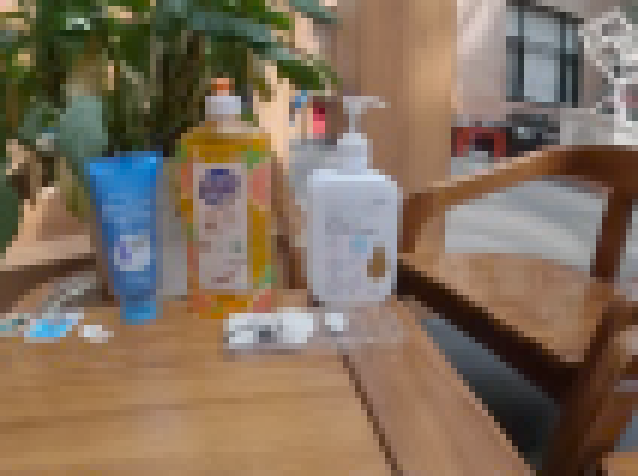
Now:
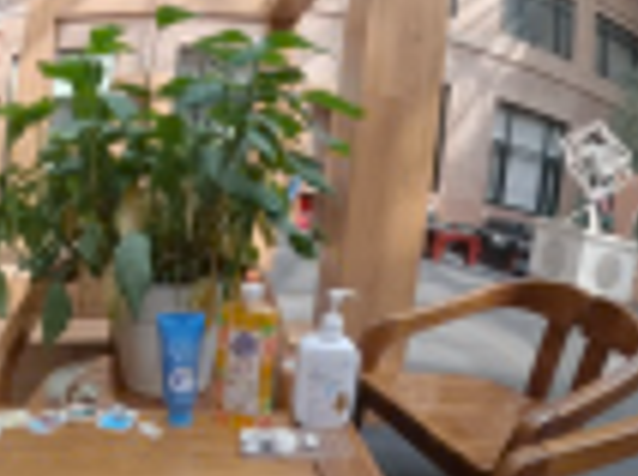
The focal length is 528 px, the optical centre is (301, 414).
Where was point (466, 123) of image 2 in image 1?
[476, 20]
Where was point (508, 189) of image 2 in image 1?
[527, 85]
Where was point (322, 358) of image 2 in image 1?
[342, 197]
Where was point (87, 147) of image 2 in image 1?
[28, 19]
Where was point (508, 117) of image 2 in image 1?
[519, 13]
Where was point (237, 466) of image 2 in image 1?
[219, 373]
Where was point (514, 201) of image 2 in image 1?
[535, 97]
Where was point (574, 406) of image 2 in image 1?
out of view
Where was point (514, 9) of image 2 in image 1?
out of view
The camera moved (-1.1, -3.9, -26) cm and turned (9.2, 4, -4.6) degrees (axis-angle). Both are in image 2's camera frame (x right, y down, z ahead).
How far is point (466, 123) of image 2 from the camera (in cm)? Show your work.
Same point in image 1: (476, 20)
Lens distortion: too large to triangulate
Depth by eye ≈ 601.7 cm
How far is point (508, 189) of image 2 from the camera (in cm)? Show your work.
Same point in image 1: (527, 85)
Lens distortion: too large to triangulate
Depth by eye ≈ 670.4 cm
